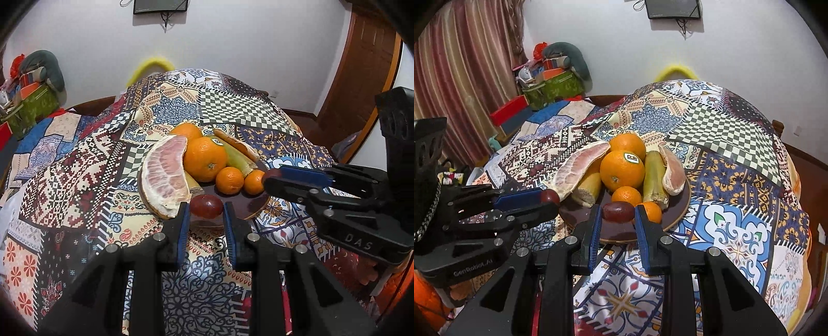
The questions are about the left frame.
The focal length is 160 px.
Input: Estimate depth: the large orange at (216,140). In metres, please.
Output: about 0.210 metres
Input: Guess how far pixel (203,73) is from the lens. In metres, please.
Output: about 0.513 metres
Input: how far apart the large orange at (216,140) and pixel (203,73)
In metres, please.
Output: about 0.434 metres
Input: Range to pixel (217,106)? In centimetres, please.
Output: about 43.6 centimetres
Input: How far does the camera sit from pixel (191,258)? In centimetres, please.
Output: about 15.1 centimetres
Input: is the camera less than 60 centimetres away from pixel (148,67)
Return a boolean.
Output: false
